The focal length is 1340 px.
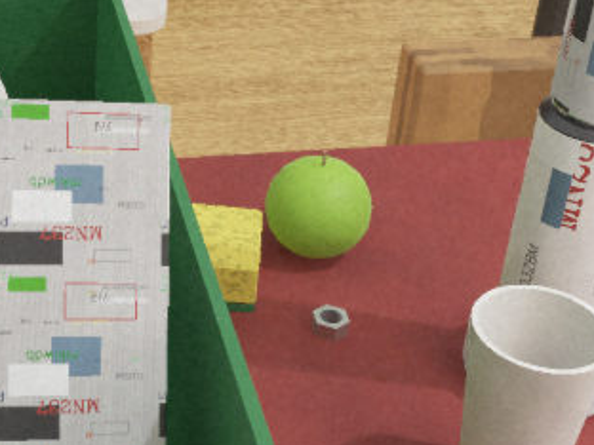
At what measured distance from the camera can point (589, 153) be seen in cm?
67.1

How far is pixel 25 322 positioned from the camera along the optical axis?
1.377ft

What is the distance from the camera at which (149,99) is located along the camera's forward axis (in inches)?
21.51

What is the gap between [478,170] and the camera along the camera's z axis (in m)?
0.959

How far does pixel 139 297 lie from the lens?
432mm

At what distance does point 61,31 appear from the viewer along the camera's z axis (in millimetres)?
677

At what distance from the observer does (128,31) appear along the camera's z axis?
597 mm

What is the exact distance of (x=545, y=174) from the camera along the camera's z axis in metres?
0.690
